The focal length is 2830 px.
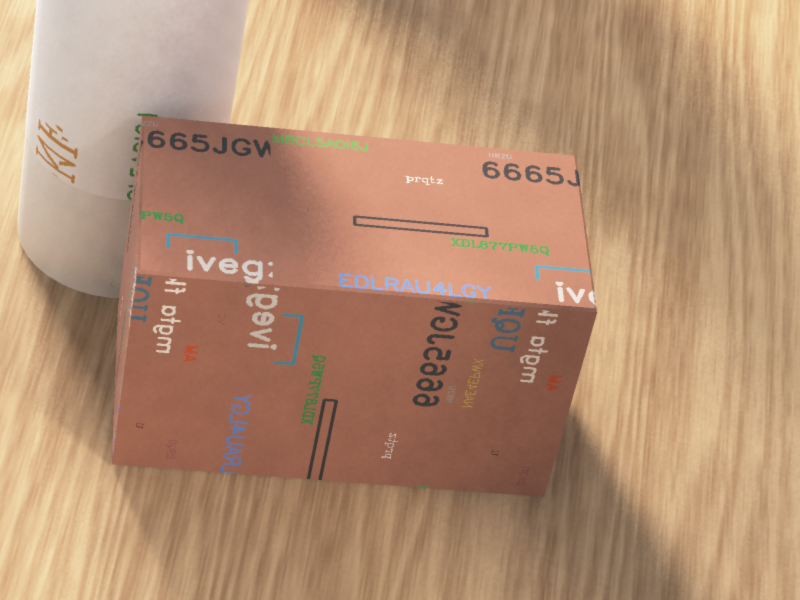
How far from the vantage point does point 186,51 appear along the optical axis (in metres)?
0.792

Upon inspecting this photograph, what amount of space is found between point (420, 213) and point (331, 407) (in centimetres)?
6.0

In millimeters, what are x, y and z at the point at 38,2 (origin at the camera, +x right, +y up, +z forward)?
(-103, 85, 806)

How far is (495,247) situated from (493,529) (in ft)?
0.279

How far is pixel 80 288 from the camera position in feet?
2.797

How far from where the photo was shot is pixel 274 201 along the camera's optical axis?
781 millimetres

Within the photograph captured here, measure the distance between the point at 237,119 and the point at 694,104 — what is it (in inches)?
6.29

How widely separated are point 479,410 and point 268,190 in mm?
86

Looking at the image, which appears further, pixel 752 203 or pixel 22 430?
pixel 752 203

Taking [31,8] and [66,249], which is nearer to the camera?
[66,249]

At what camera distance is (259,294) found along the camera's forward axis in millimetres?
760

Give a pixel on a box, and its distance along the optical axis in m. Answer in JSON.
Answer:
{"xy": [349, 308], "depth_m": 0.765}

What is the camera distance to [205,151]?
0.791m

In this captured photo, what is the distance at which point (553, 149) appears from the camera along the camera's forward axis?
3.074 feet

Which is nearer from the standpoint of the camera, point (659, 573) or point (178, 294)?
point (178, 294)

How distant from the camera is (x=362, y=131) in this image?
3.045ft

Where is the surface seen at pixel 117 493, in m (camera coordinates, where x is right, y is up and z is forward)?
(-0.080, -0.054, 0.797)

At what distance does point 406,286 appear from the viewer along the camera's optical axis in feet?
2.508
